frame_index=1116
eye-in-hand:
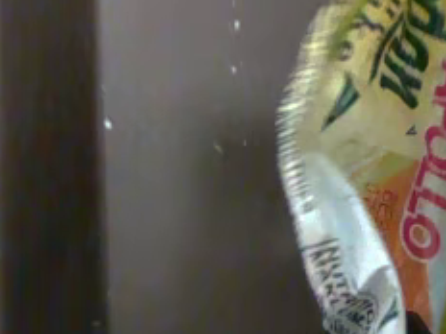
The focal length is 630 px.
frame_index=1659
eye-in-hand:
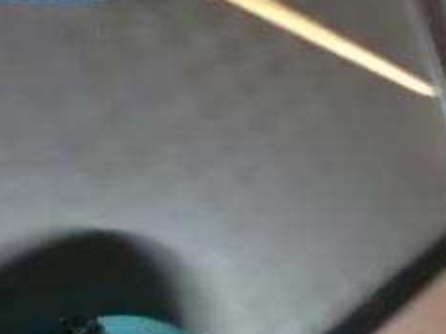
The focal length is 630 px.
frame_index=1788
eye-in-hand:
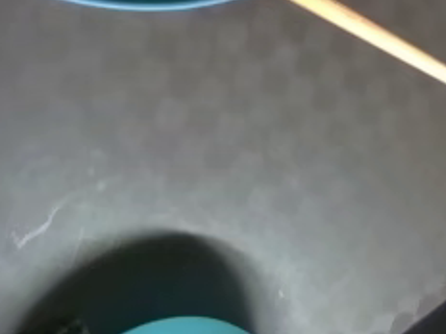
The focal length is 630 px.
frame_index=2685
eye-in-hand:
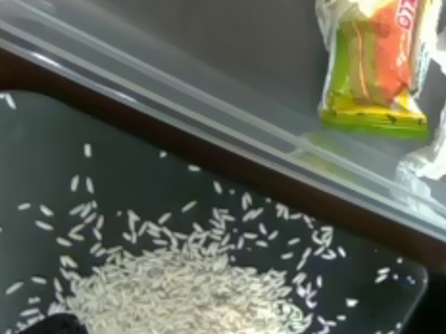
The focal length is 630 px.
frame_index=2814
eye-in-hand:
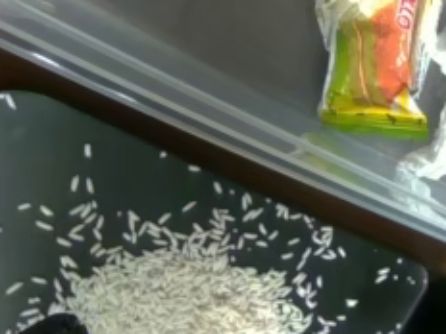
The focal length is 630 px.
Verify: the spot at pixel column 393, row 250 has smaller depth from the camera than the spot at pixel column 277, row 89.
nope
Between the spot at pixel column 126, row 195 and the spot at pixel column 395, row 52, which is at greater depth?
spot at pixel column 126, row 195
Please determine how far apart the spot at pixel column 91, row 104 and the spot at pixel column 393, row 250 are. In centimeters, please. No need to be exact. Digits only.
17
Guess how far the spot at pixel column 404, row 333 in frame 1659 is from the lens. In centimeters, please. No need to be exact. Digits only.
36
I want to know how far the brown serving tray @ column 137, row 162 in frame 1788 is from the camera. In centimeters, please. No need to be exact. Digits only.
26
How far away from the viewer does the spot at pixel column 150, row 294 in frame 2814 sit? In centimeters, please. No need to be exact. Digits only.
30
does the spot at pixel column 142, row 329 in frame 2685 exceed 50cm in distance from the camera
nope
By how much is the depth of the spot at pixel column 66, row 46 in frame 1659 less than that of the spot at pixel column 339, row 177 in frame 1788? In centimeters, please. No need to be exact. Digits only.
4
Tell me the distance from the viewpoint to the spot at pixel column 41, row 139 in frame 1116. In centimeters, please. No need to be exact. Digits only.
11
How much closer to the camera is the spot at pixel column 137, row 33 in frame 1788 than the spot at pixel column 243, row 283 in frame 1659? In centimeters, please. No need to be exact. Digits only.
6
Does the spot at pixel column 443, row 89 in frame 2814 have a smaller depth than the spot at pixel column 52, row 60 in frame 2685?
nope
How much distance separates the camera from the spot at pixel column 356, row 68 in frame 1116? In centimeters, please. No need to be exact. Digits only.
10
